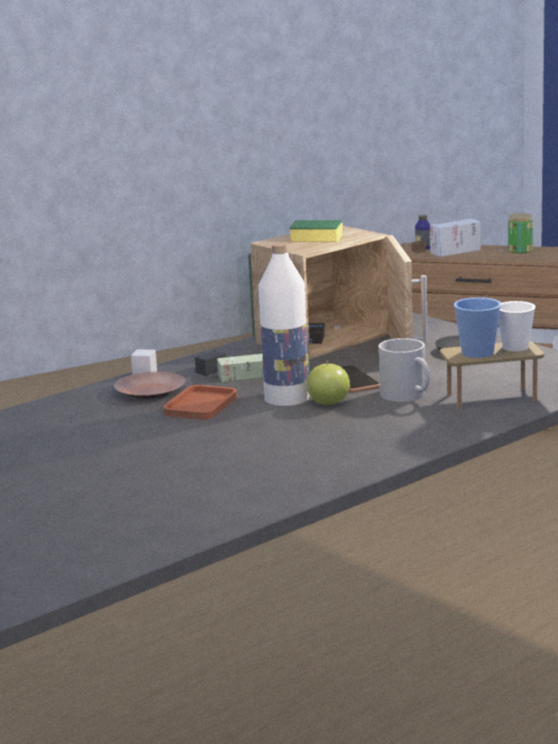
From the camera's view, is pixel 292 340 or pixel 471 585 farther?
pixel 471 585

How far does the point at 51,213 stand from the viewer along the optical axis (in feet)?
18.25

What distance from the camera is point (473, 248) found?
16.499 ft

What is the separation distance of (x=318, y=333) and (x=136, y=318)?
2.75m

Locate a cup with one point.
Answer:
(477, 325)

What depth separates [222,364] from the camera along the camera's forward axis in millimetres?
2979

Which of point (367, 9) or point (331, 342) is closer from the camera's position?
point (331, 342)

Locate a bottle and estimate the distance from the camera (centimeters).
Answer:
(283, 330), 278.8 centimeters

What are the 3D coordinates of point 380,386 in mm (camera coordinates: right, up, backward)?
(199, -28, -2858)

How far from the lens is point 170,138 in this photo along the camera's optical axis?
570.1cm

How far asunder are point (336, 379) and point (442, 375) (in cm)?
28.1

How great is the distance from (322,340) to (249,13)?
284.7 cm

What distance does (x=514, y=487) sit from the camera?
4439 millimetres

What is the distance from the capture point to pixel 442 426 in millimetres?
2688

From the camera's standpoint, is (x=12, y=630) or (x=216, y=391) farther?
(x=216, y=391)

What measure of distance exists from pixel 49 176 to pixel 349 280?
2.50 meters

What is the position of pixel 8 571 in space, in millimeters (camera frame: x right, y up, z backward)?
(-408, -301, -2198)

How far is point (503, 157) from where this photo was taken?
21.154 ft

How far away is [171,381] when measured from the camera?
2.98 metres
